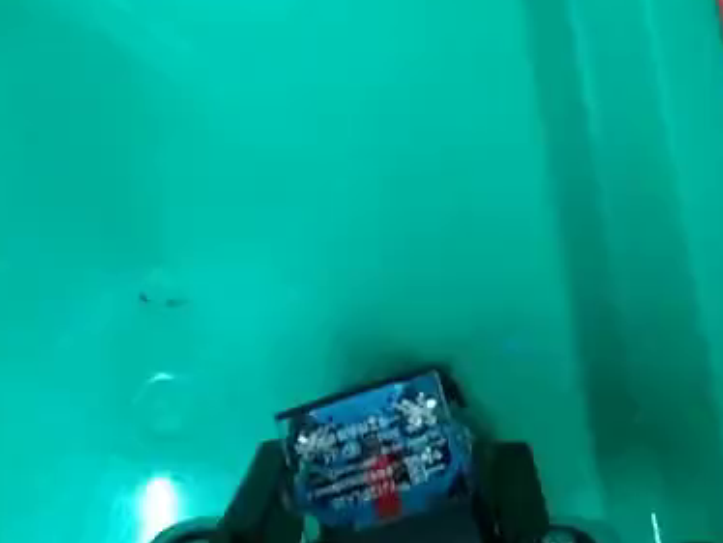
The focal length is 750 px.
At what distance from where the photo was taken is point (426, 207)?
0.572 feet

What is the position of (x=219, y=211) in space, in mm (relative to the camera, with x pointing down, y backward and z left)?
(-15, -186, 34)

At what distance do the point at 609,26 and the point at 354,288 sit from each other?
0.08 meters

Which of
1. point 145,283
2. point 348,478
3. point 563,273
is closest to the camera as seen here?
point 348,478

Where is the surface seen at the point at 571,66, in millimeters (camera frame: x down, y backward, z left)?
(-48, -168, -49)

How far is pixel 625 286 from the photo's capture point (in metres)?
0.16

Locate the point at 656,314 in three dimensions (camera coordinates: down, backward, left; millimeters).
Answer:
(9, -149, -60)

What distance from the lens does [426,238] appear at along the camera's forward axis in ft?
0.57

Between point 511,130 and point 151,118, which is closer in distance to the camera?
point 511,130

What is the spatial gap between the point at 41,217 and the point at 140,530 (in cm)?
8.0

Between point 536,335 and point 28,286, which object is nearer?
point 536,335

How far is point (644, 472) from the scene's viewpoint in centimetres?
15.6

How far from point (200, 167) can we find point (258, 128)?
0.056 feet

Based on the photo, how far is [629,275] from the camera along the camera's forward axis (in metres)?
0.16

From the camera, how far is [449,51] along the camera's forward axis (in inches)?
6.91

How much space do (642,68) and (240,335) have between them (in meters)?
0.11

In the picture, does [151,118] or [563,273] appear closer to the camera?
[563,273]

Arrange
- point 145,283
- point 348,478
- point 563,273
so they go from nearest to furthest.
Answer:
1. point 348,478
2. point 563,273
3. point 145,283

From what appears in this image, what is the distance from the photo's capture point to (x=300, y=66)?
0.18 m

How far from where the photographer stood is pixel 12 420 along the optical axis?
193 mm

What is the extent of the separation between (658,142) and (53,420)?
0.15 metres

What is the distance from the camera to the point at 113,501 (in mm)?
186

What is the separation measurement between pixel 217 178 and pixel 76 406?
64mm
